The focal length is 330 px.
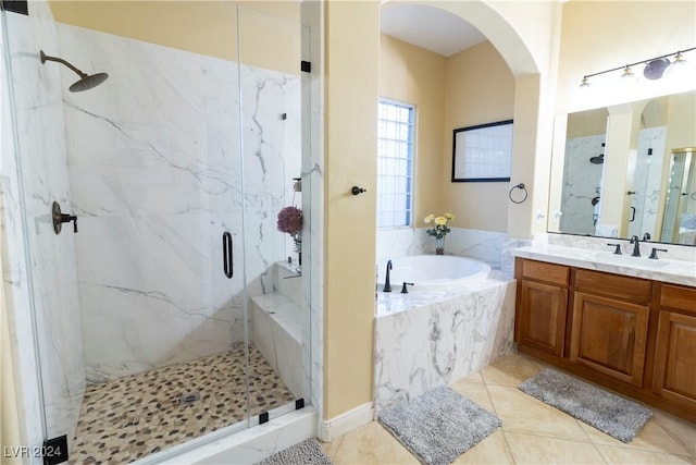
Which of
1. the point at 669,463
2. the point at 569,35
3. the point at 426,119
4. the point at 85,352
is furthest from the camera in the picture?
the point at 426,119

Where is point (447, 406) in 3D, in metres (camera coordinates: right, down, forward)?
(0.61, 1.06, 2.01)

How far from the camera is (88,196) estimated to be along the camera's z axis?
2.14 meters

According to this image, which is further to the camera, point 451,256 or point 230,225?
point 451,256

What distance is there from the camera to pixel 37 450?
1253 mm

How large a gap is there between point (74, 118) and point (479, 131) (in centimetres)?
334

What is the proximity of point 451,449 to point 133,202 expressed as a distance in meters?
2.48

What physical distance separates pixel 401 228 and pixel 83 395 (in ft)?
9.48

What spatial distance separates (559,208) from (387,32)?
227cm

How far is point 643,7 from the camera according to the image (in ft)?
7.60

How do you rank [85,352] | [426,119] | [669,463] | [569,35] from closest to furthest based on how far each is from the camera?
1. [669,463]
2. [85,352]
3. [569,35]
4. [426,119]

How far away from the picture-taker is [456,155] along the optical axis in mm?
3627

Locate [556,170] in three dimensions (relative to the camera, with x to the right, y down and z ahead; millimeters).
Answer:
(1785, -531, 2826)

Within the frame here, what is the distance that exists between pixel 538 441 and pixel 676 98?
240 cm

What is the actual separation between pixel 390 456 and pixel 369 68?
1.98 m

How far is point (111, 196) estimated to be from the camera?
7.25 feet

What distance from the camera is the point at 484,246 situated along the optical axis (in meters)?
3.36

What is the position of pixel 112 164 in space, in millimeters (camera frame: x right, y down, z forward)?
(-1566, -449, 2193)

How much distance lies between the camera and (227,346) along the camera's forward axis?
2670 millimetres

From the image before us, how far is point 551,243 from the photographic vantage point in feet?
9.47

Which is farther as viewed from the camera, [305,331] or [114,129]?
[114,129]

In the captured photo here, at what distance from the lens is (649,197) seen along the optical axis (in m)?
2.35

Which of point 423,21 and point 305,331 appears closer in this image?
point 305,331
